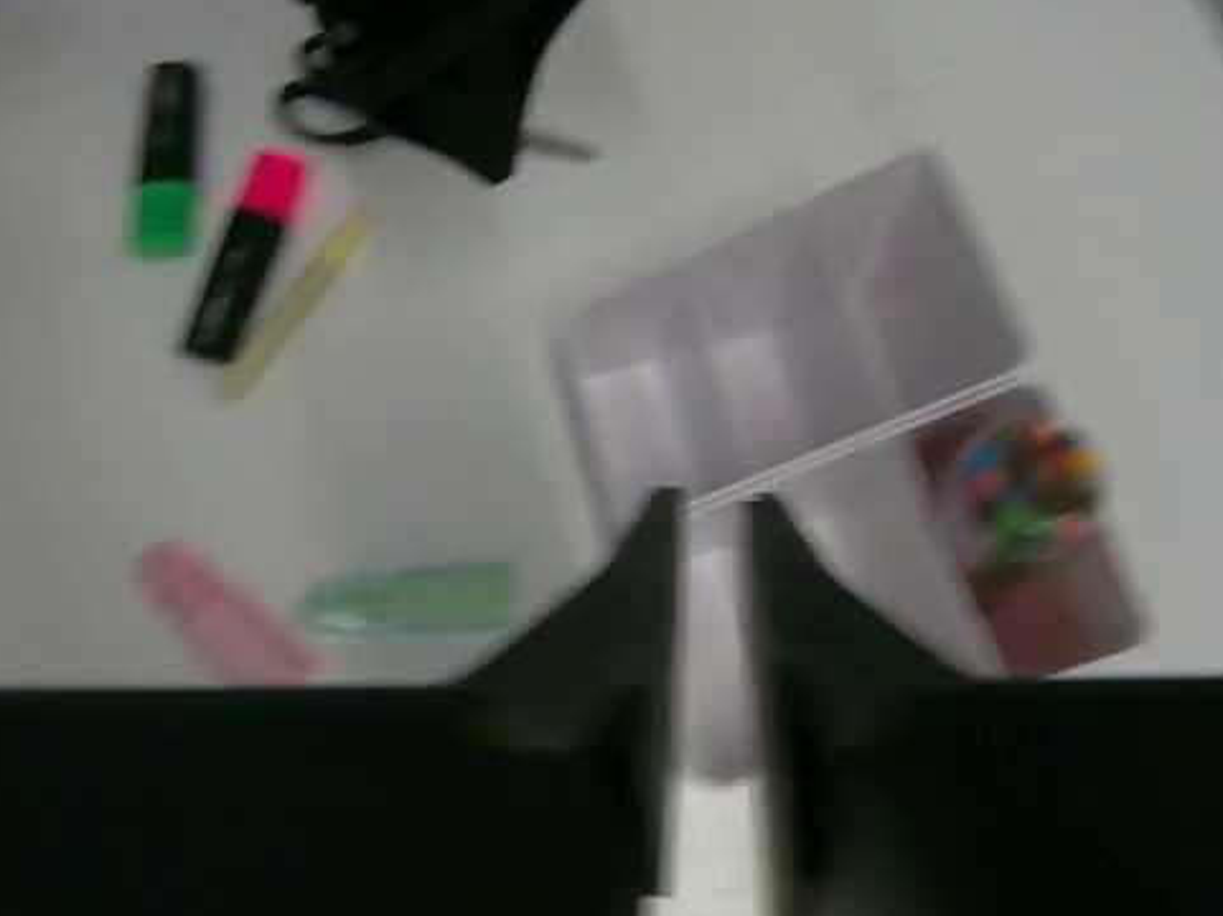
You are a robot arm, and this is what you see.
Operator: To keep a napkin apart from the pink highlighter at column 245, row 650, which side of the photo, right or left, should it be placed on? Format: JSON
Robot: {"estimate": "right"}
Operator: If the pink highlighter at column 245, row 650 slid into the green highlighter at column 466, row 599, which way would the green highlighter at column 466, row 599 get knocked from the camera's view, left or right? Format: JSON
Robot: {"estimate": "right"}
